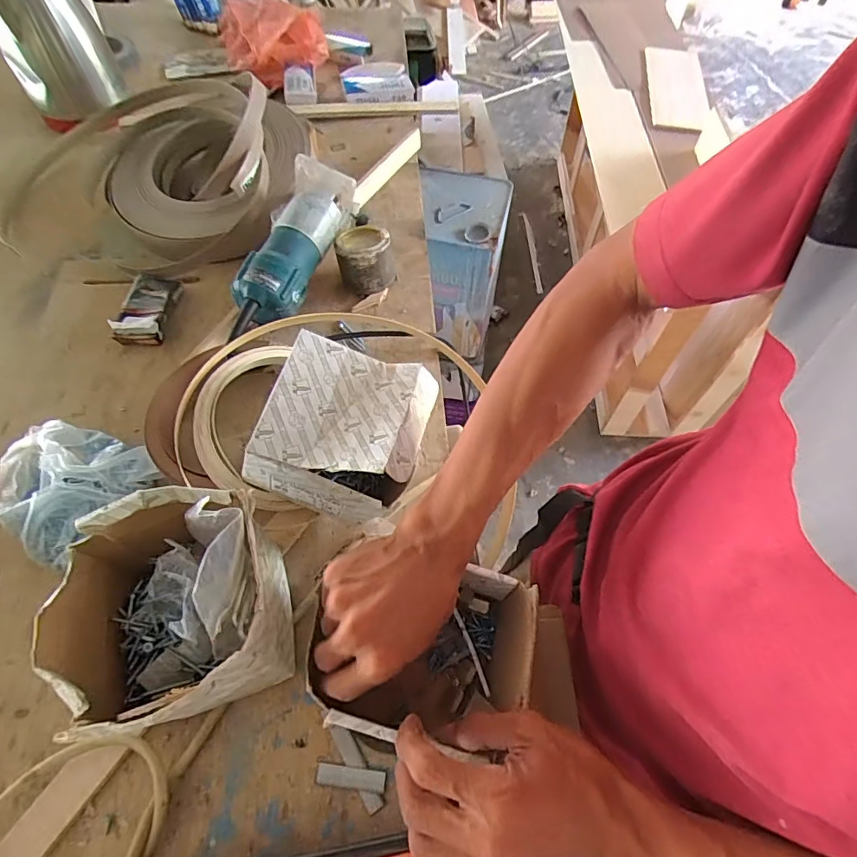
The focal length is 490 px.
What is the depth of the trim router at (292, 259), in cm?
60.0
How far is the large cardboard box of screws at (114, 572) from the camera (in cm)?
38.1
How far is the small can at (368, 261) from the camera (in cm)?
65.9
